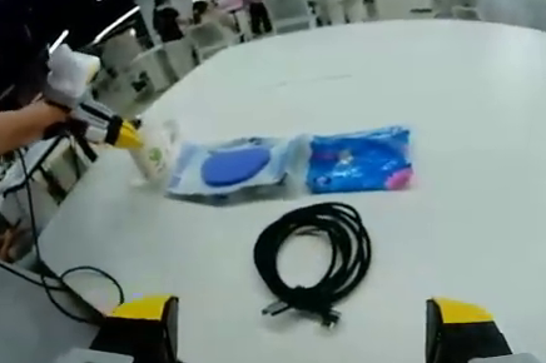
> If the blue pouch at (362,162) slid sideways at a constant speed, which way, left or right, would get it out of the photo sooner?
Right
> Viewing this photo the right way up, on which side of the blue pouch does the blue disc appear: right or left?
Left
